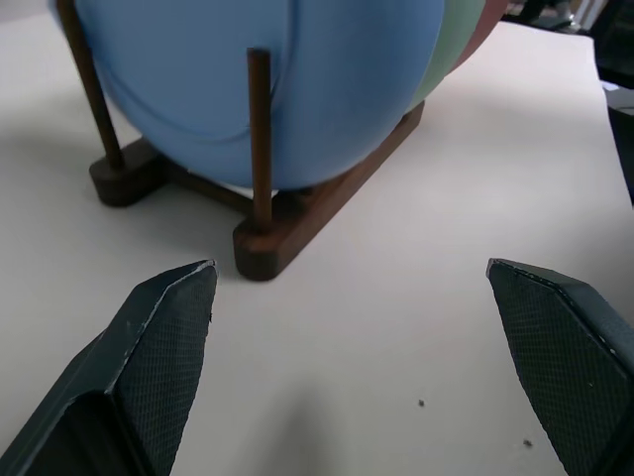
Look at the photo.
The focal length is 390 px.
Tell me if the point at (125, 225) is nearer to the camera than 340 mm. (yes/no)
yes

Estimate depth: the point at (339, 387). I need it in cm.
14.2 cm from the camera.

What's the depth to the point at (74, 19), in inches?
Around 6.1 in.

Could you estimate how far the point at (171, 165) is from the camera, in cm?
The point at (171, 165) sits about 21.5 cm away.

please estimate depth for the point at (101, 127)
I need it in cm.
Roughly 18.6 cm.

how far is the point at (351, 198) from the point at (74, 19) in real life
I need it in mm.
I'd say 152 mm.

